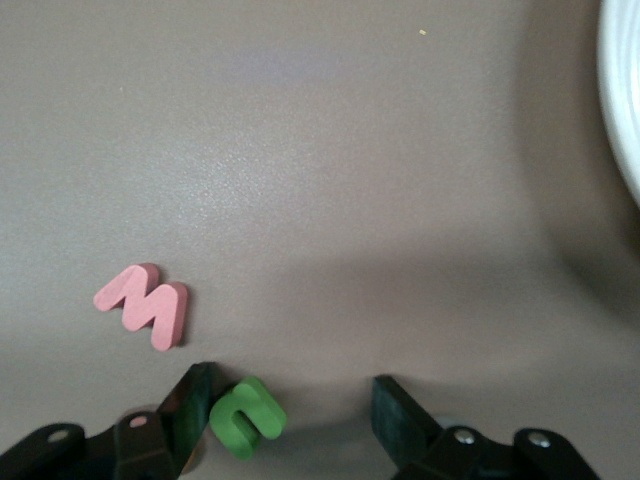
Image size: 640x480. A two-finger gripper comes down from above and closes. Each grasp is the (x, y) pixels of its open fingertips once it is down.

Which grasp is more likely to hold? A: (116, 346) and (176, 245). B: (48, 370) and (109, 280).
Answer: A

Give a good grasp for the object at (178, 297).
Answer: [[124, 350], [178, 249]]

